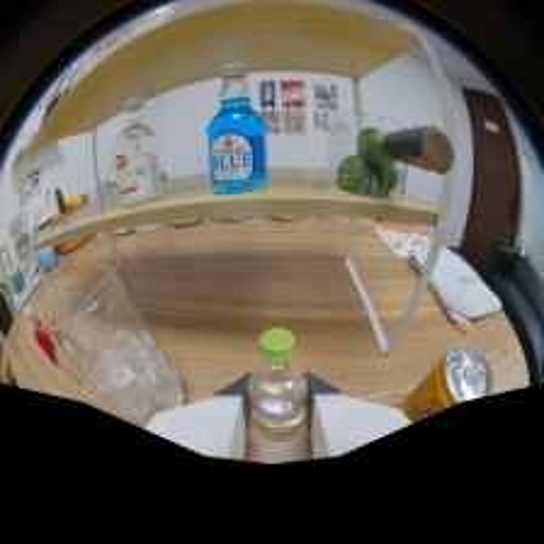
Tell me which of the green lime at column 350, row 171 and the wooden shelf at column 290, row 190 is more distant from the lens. wooden shelf
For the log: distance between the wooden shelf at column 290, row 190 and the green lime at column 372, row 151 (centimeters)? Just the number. 6
